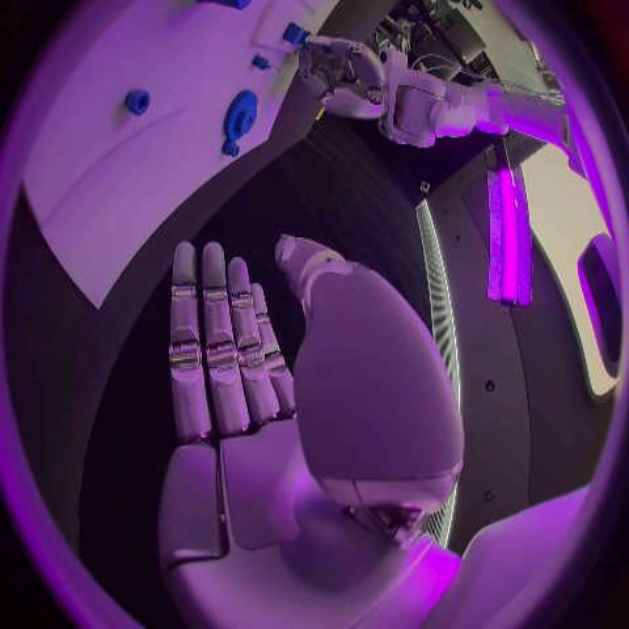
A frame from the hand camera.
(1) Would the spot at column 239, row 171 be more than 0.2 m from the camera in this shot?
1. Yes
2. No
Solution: 1. Yes
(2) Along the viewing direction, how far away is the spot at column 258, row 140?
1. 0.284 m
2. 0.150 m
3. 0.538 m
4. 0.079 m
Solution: 1. 0.284 m
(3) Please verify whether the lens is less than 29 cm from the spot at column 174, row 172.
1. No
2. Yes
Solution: 2. Yes
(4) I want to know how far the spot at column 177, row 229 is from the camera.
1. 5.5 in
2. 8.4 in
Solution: 2. 8.4 in
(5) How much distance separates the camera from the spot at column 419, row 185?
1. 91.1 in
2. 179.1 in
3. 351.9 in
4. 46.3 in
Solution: 1. 91.1 in
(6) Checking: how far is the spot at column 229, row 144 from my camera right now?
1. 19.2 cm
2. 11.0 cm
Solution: 1. 19.2 cm
